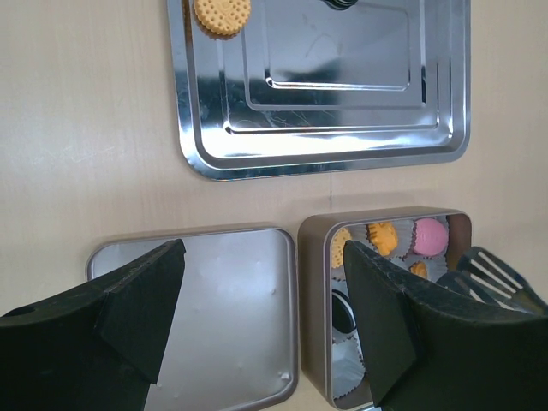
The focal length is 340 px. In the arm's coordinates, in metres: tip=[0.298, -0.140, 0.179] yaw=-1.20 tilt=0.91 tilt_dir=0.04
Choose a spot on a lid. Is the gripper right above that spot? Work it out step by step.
Lid: pixel (231, 360)
Going straight down, the gripper lands at: (199, 221)
Error right in the picture ≈ 0.029 m
Error up in the picture ≈ -0.138 m
Picture right, in the arm's axes = (cos(yaw), sin(yaw)) = (cos(-1.20), sin(-1.20)) = (0.362, -0.932)
Picture up, in the arm's axes = (-sin(yaw), cos(yaw)) = (0.932, 0.362)
Move = error right × picture right + error up × picture up = 0.029 × (0.362, -0.932) + (-0.138) × (0.932, 0.362) = (-0.118, -0.077) m
Target = tip + move = (0.298, -0.140) + (-0.118, -0.077) = (0.180, -0.217) m
Distance to move = √((-0.118)² + (-0.077)²) = 0.141 m
Lined up (within 0.02 m)? 0.141 ≥ 0.02, so no
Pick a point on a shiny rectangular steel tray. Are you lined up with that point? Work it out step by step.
Shiny rectangular steel tray: pixel (320, 87)
Going straight down, the gripper lands at: (199, 221)
Error right in the picture ≈ 0.123 m
Error up in the picture ≈ 0.130 m
Picture right, in the arm's axes = (cos(yaw), sin(yaw)) = (cos(-1.20), sin(-1.20)) = (0.362, -0.932)
Picture up, in the arm's axes = (-sin(yaw), cos(yaw)) = (0.932, 0.362)
Move = error right × picture right + error up × picture up = 0.123 × (0.362, -0.932) + 0.130 × (0.932, 0.362) = (0.166, -0.068) m
Target = tip + move = (0.298, -0.140) + (0.166, -0.068) = (0.464, -0.208) m
Distance to move = √(0.166² + (-0.068)²) = 0.179 m
Lined up (within 0.02 m)? 0.179 ≥ 0.02, so no
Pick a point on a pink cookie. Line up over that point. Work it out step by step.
Pink cookie: pixel (431, 233)
Going straight down, the gripper lands at: (199, 221)
Error right in the picture ≈ 0.256 m
Error up in the picture ≈ -0.022 m
Picture right, in the arm's axes = (cos(yaw), sin(yaw)) = (cos(-1.20), sin(-1.20)) = (0.362, -0.932)
Picture up, in the arm's axes = (-sin(yaw), cos(yaw)) = (0.932, 0.362)
Move = error right × picture right + error up × picture up = 0.256 × (0.362, -0.932) + (-0.022) × (0.932, 0.362) = (0.072, -0.247) m
Target = tip + move = (0.298, -0.140) + (0.072, -0.247) = (0.370, -0.387) m
Distance to move = √(0.072² + (-0.247)²) = 0.257 m
Lined up already (within 0.02 m)? 0.257 ≥ 0.02, so no
